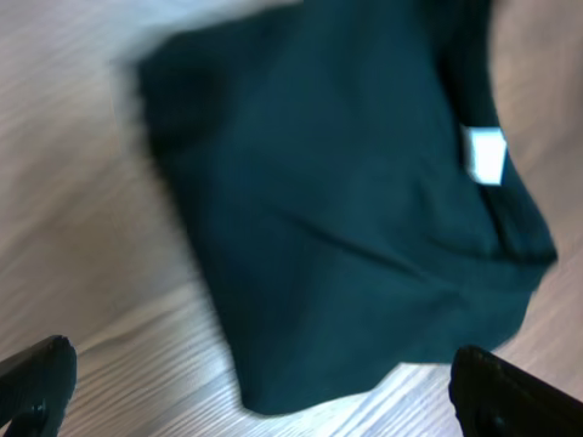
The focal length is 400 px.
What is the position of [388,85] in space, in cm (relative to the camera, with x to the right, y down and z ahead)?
(6.2, -8.6, 25.9)

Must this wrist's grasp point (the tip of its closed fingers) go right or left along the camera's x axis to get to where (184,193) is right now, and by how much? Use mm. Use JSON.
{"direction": "left", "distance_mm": 58}

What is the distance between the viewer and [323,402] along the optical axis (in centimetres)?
29.6

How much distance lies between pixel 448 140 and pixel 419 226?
6.3 cm

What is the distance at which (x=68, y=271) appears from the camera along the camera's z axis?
0.224 metres

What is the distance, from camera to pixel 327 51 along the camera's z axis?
0.796 ft

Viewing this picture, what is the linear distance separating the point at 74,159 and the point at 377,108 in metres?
0.187

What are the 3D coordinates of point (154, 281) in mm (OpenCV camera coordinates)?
(-85, 39, 241)

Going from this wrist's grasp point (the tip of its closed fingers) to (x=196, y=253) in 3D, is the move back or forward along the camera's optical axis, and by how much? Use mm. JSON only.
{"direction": "forward", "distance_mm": 150}

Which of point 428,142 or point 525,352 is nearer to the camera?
point 428,142

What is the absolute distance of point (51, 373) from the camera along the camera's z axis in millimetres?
82

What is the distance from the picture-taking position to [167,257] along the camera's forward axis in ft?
0.787

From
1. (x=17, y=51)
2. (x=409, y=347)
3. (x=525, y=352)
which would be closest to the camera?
(x=17, y=51)

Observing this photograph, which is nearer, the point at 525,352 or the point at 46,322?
the point at 46,322

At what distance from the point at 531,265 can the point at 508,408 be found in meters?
0.291

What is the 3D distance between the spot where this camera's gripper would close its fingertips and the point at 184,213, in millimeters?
158

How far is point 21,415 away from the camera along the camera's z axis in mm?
73

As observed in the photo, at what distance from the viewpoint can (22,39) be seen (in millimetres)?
194

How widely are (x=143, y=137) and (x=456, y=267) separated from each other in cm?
23.9

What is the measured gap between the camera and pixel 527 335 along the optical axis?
0.344 meters

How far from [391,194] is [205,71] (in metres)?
0.145

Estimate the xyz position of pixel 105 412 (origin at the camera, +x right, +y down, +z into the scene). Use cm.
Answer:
(-12.2, 12.7, 24.9)

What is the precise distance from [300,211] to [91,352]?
15.9cm

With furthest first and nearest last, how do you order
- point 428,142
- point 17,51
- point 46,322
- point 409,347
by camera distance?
point 409,347 > point 428,142 > point 46,322 > point 17,51

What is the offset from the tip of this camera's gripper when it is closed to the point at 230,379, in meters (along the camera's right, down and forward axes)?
(-0.036, 0.077, 0.175)

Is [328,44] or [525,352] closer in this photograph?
[328,44]

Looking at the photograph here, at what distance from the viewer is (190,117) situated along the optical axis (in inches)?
8.90
